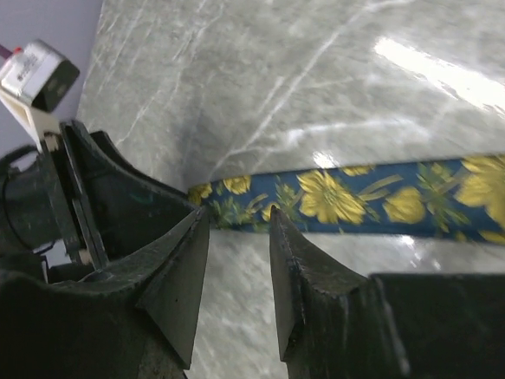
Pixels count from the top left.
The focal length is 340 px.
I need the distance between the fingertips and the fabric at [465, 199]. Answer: 4.4 in.
